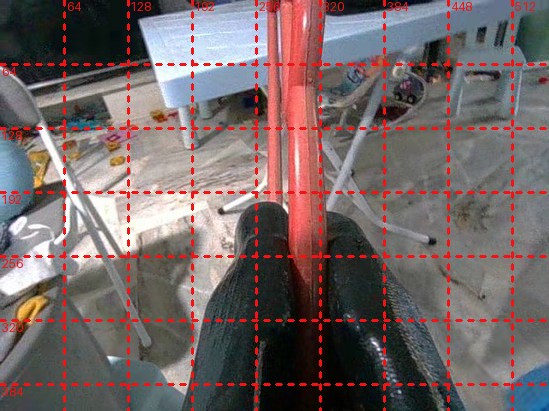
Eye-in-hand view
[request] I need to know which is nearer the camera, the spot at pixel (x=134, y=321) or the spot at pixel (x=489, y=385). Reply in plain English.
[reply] Of the spot at pixel (x=134, y=321) and the spot at pixel (x=489, y=385), the one in front from the camera's view is the spot at pixel (x=489, y=385).
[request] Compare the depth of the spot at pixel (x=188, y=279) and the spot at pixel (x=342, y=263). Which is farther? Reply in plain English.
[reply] For the spot at pixel (x=188, y=279) versus the spot at pixel (x=342, y=263), the deeper object is the spot at pixel (x=188, y=279).
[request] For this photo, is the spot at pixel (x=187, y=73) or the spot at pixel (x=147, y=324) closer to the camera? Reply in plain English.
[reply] Of the two, the spot at pixel (x=187, y=73) and the spot at pixel (x=147, y=324), the one nearest the camera is the spot at pixel (x=187, y=73).
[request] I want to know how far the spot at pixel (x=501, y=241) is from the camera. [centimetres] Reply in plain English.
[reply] Along the camera's viewing axis, the spot at pixel (x=501, y=241) is 109.3 centimetres out.
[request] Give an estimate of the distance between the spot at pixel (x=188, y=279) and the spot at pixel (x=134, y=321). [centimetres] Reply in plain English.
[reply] From the spot at pixel (x=188, y=279) to the spot at pixel (x=134, y=321) it is 22.5 centimetres.
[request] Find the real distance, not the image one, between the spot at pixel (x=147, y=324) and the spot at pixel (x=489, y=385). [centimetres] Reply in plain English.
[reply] The Euclidean distance from the spot at pixel (x=147, y=324) to the spot at pixel (x=489, y=385) measures 86.8 centimetres.
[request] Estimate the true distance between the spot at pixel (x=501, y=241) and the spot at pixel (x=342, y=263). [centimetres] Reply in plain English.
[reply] Between the spot at pixel (x=501, y=241) and the spot at pixel (x=342, y=263), the distance is 123.9 centimetres.
